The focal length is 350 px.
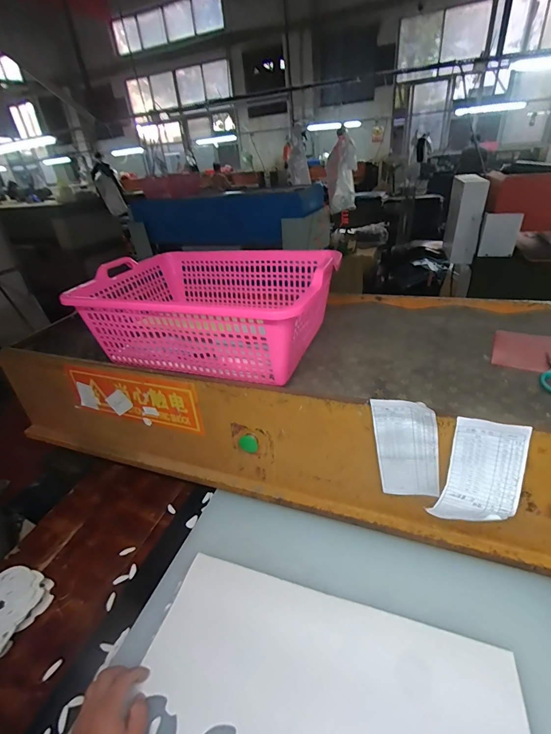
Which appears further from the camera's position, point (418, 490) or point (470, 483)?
point (418, 490)

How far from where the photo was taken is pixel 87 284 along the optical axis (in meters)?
0.769

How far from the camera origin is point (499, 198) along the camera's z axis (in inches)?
86.10

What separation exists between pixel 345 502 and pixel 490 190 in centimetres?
233.1

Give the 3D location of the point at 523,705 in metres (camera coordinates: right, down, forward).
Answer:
(0.343, 0.469, 0.486)

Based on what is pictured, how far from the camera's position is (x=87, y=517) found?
871 millimetres

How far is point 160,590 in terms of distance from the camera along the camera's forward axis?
67.6 cm

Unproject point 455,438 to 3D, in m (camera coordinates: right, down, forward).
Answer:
(0.273, 0.109, 0.532)

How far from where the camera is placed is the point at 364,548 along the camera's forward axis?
68.7 cm

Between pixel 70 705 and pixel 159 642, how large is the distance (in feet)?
0.498

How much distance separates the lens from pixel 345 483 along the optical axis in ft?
2.211

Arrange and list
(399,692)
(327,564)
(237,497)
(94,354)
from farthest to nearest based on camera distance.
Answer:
(94,354), (237,497), (327,564), (399,692)

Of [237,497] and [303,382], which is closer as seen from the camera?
[303,382]

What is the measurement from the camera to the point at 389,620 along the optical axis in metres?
0.574

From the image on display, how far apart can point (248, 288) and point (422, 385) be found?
507mm

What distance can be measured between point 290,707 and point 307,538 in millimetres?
253

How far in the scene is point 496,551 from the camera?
23.97 inches

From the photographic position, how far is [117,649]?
61.6 centimetres

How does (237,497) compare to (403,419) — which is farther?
(237,497)

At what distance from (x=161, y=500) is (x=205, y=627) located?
1.101ft

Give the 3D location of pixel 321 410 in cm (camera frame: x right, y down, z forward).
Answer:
(8.0, 7.6, 60.6)

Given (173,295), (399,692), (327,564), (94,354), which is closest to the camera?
(399,692)

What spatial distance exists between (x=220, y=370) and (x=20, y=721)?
64.8 centimetres
